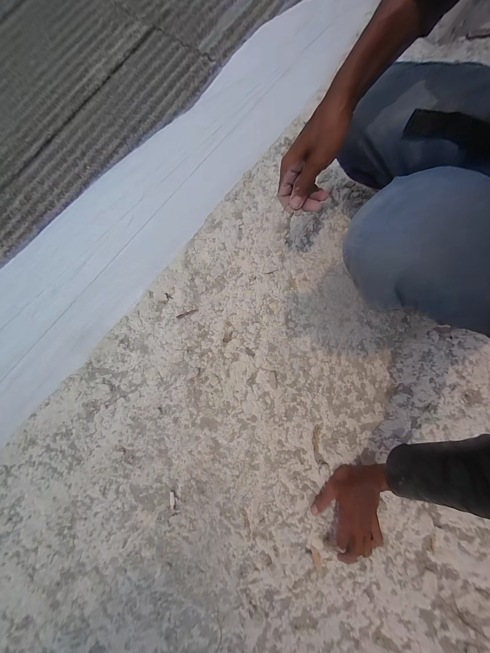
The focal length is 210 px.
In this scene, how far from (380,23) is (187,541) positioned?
34.00 inches

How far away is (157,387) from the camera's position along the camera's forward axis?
1.630 ft

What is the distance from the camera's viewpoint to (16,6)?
4.030 ft

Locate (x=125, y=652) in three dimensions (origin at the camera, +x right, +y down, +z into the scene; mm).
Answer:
(-232, 636, 414)

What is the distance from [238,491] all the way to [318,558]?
0.658 ft

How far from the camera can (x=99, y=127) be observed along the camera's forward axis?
4.037 ft

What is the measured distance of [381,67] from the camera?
0.272 meters

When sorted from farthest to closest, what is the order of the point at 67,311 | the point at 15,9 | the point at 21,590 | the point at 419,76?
the point at 15,9 > the point at 67,311 > the point at 21,590 > the point at 419,76

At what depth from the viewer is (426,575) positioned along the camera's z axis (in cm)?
41.6

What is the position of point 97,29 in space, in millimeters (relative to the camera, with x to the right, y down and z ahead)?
(-875, -1771, 1262)

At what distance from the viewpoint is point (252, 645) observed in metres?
0.416

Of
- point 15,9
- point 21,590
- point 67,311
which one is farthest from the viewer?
point 15,9

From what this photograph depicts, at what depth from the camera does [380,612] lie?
406 mm

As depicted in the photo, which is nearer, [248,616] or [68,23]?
[248,616]

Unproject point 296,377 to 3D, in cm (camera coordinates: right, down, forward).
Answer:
(12.1, 12.0, 50.1)

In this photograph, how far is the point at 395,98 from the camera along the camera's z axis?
337mm

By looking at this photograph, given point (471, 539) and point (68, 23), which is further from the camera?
point (68, 23)

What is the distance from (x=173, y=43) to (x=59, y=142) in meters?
0.955

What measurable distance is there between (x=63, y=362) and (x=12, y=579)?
514 mm

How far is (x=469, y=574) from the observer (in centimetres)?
41.7

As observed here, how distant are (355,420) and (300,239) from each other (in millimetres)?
464

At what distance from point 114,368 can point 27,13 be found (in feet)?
7.406

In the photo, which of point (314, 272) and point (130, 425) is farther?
point (314, 272)
